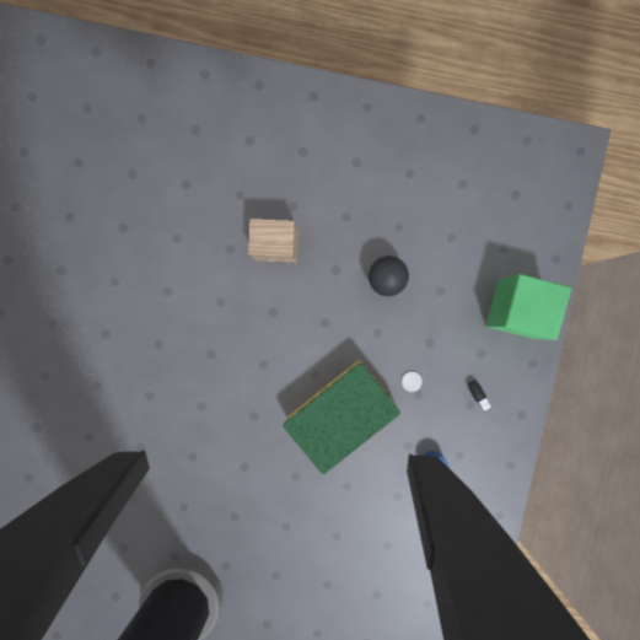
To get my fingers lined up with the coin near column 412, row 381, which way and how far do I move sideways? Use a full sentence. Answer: In the left-right direction, the coin near column 412, row 381 is displaced from the claw by 9 cm right.
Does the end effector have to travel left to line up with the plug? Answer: No.
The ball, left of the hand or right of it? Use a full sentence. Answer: To grasp the ball, the jaws have to slide right.
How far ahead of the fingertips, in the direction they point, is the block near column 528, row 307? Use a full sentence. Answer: Projected onto the approach axis, the distance from the fingertips to the block near column 528, row 307 comes to 28 cm.
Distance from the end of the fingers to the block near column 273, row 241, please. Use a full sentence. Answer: The block near column 273, row 241 sits 32 cm from the gripper's fingertips.
